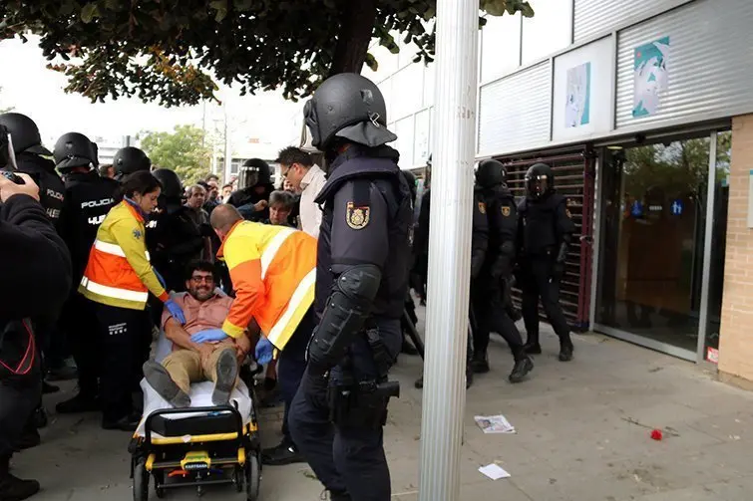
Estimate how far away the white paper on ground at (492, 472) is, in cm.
388.7
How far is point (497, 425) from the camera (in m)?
4.750
